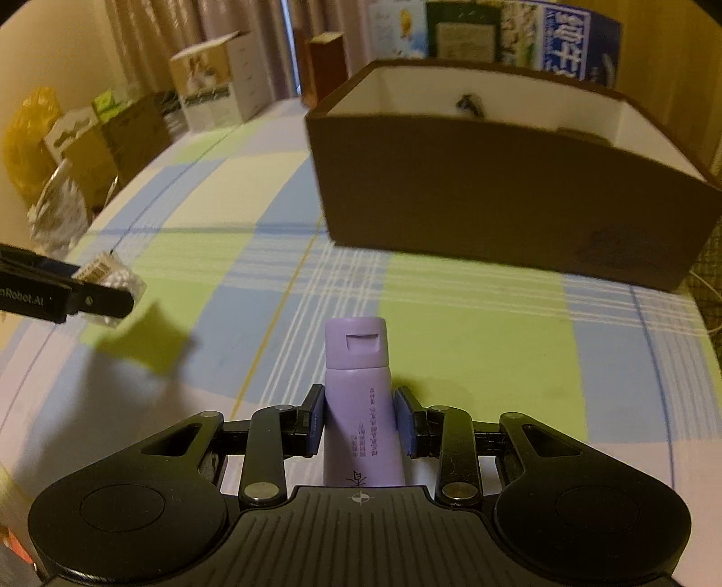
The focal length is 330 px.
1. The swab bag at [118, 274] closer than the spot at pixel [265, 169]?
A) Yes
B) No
A
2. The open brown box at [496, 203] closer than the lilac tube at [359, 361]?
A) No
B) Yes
A
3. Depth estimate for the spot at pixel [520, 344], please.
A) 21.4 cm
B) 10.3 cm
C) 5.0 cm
A
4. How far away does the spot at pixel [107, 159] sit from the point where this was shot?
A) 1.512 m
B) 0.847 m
B
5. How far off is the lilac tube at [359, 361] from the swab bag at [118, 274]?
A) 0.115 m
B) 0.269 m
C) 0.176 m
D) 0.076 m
C
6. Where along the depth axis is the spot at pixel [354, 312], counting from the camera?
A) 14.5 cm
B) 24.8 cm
B
